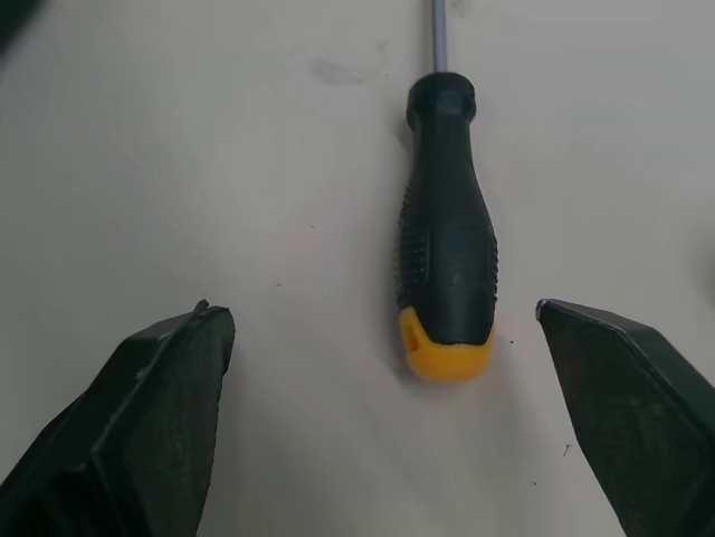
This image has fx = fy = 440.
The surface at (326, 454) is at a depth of 4.1 inches.
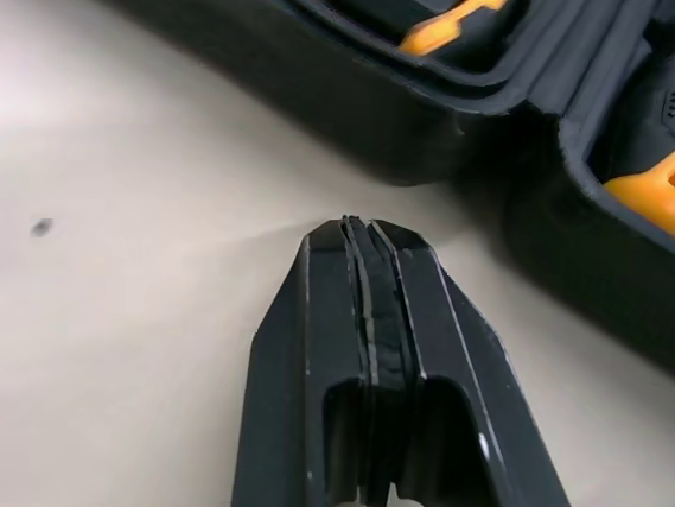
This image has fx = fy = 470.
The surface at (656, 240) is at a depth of 3.1 inches.
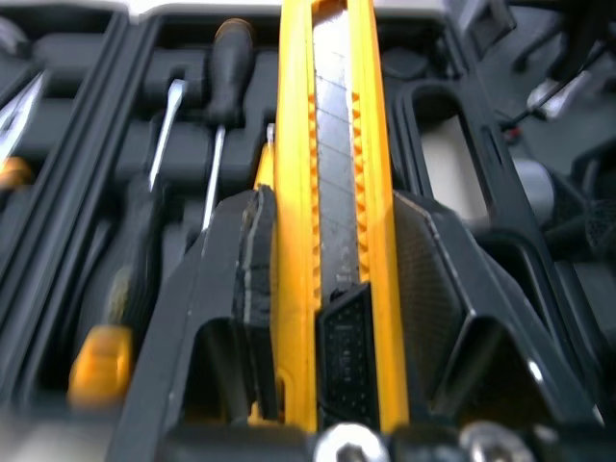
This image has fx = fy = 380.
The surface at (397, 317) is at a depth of 3.2 inches.
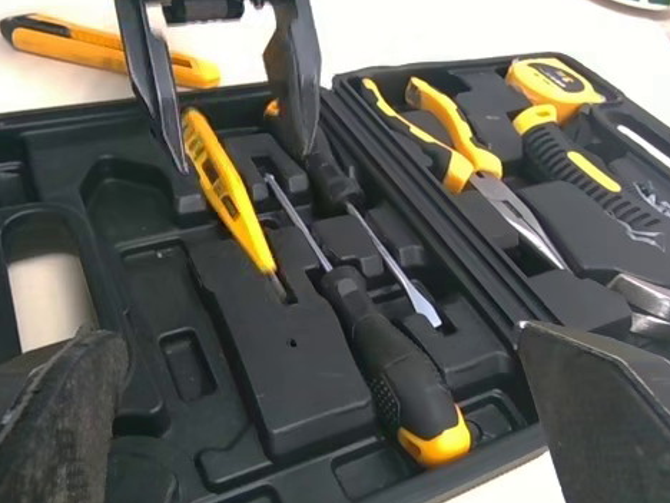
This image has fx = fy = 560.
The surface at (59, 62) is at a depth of 13.6 inches.
